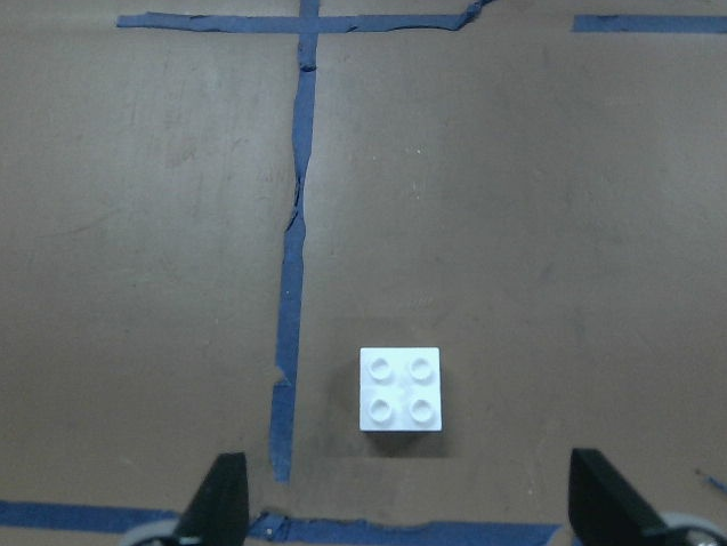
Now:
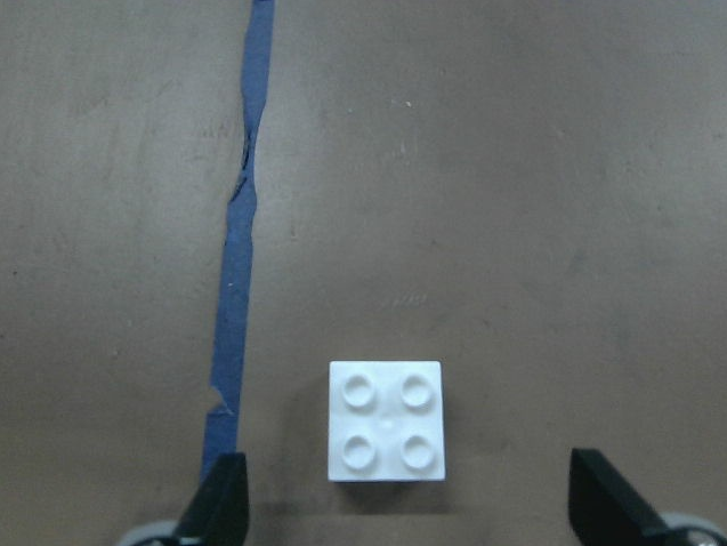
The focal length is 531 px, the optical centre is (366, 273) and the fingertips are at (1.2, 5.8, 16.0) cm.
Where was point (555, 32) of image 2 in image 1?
[534, 89]
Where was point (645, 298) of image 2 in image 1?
[598, 299]
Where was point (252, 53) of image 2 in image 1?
[300, 115]
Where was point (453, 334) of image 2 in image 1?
[451, 327]
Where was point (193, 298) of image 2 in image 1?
[261, 302]
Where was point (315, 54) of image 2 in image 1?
[347, 114]
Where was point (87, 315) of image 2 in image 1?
[186, 316]
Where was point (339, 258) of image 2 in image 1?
[366, 272]
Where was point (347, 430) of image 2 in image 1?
[372, 396]
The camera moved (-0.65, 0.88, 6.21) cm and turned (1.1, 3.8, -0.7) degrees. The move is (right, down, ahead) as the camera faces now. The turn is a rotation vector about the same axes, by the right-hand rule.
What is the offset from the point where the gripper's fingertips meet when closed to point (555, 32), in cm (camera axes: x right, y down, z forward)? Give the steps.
Match in image 1: (534, 89)
Lens distortion: small
With the camera's turn undone = (534, 89) rotated by (-1.1, -3.8, 0.7) degrees = (497, 105)
Shift in y = 105 - 32 = 73 px
Pixels from centre = 105 - 273 = -168 px
Depth = (focal length * move down - pixels from centre * move ahead) / shift = (531 * 0.88 - (-168) * 6.21) / 73 = (467.28 - (-1043.28)) / 73 = 1510.56 / 73 = 20.7 cm
Right of the camera = (x - centre x) * depth / focal length = (555 - 366) * 20.7 / 531 = 7.4 cm
Down from the camera = (y - centre y) * depth / focal length = (32 - 273) * 20.7 / 531 = -9.4 cm
Offset = (right, down, depth) - fingertips = (7.4, -9.4, 20.7) - (1.2, 5.8, 16.0) = (6.2, -15.2, 4.7) cm
If I closed now, would that point be between the fingertips? no
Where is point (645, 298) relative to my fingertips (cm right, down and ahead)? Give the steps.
Match in image 1: (598, 299)
Lens distortion: small
With the camera's turn undone = (598, 299) rotated by (-1.1, -3.8, 0.7) degrees = (557, 311)
Shift in x = 557 - 645 = -88 px
Pixels from centre = 557 - 366 = 191 px
Depth = (focal length * move right - pixels from centre * move ahead) / shift = (531 * (-0.65) - 191 * 6.21) / (-88) = (-345.15 - 1186.11) / (-88) = -1531.26 / (-88) = 17.4 cm
Right of the camera = (x - centre x) * depth / focal length = (645 - 366) * 17.4 / 531 = 9.1 cm
Down from the camera = (y - centre y) * depth / focal length = (298 - 273) * 17.4 / 531 = 0.8 cm
Offset = (right, down, depth) - fingertips = (9.1, 0.8, 17.4) - (1.2, 5.8, 16.0) = (7.9, -5.0, 1.4) cm
If I closed now, would that point be between the fingertips? no
